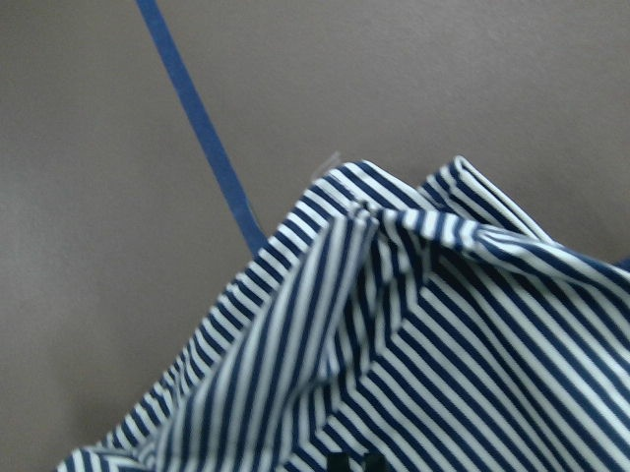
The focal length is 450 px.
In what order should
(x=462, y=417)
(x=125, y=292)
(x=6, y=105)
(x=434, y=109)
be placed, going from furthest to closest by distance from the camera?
1. (x=6, y=105)
2. (x=125, y=292)
3. (x=434, y=109)
4. (x=462, y=417)

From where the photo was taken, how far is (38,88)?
0.255 meters

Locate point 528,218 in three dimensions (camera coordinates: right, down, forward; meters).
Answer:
(0.075, -0.006, 0.161)

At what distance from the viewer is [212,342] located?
190mm

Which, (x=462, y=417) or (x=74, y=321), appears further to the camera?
(x=74, y=321)

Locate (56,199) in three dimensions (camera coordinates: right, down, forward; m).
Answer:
(-0.139, -0.019, 0.243)

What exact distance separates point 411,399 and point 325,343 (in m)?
0.037

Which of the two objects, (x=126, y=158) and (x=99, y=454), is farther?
(x=126, y=158)

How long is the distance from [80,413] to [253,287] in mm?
119

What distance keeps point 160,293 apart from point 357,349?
10.3 cm

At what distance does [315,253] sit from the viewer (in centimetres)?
16.2

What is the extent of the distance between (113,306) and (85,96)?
0.114m

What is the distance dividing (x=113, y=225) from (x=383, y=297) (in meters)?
0.145

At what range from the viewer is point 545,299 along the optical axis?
0.148 meters

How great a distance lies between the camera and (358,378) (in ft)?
0.556

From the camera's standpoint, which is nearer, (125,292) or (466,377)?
(466,377)

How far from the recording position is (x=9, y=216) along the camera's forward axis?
0.830 ft

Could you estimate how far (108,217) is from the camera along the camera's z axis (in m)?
0.232

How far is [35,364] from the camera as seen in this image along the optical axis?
237 millimetres

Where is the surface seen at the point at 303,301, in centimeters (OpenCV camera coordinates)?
(-0.4, 2.4, 16.2)

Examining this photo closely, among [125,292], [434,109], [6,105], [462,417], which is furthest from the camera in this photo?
[6,105]

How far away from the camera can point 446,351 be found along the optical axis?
162mm

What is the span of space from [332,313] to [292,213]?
0.047 meters
